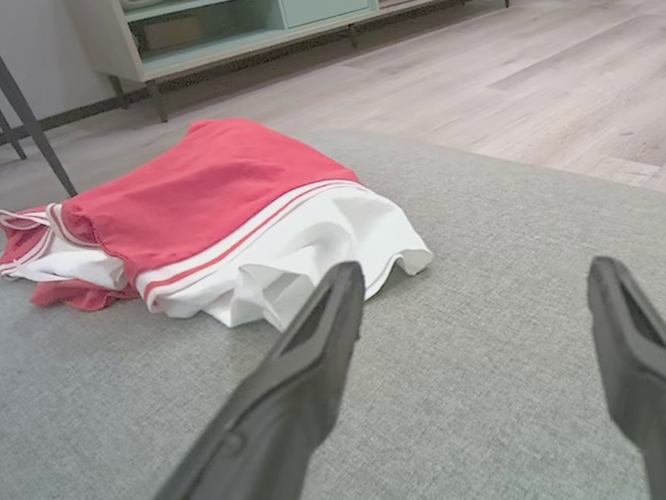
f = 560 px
Seen from the camera, point <391, 325> lies at a depth of twenty-six centimetres.
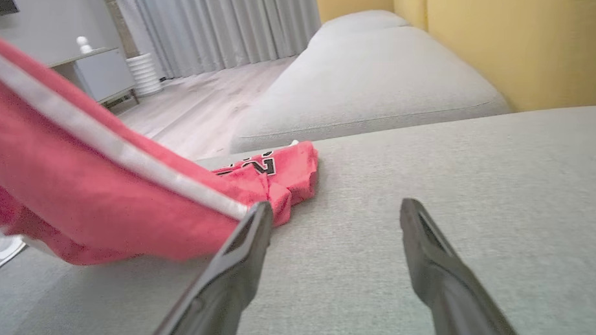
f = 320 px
Seen from the camera, point <37, 89> lies at a depth of eighteen centimetres.
